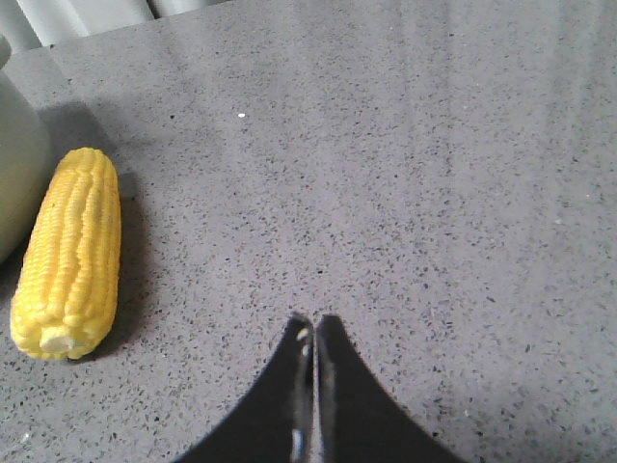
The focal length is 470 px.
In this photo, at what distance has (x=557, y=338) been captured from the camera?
21.1cm

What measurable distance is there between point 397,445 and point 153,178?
326 mm

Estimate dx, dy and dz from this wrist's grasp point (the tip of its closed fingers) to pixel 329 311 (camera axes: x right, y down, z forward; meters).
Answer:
(0.008, 0.015, 0.128)

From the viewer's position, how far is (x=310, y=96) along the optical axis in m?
0.389

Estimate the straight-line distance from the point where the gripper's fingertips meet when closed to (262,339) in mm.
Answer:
131

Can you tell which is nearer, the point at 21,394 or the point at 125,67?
the point at 21,394

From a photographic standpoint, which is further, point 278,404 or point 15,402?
point 15,402

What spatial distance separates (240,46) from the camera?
480 millimetres

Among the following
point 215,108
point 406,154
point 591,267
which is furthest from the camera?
point 215,108

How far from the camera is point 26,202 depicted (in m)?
0.313

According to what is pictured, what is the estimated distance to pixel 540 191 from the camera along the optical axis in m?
0.271

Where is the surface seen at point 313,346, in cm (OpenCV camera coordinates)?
(0.0, 2.6, 10.0)

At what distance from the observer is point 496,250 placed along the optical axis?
25.0 cm

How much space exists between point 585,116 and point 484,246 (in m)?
0.127

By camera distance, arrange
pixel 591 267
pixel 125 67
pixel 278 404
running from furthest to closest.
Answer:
pixel 125 67
pixel 591 267
pixel 278 404

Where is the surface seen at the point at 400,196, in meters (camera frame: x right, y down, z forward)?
(0.054, -0.016, 0.291)

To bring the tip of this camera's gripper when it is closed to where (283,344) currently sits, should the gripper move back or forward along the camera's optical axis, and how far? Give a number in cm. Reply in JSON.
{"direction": "back", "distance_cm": 1.9}

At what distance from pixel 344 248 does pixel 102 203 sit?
0.151 meters

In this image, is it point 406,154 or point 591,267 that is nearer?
point 591,267

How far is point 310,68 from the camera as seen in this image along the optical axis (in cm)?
42.0

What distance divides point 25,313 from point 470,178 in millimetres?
253

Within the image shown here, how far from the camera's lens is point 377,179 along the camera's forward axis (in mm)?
305

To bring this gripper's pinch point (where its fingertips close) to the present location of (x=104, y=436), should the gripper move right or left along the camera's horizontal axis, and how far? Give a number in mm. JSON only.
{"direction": "left", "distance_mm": 99}

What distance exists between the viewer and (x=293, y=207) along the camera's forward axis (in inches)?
11.96

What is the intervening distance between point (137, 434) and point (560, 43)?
38.7 centimetres

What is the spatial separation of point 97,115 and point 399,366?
369 millimetres

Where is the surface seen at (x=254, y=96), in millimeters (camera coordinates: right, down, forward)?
(-50, -107, 408)
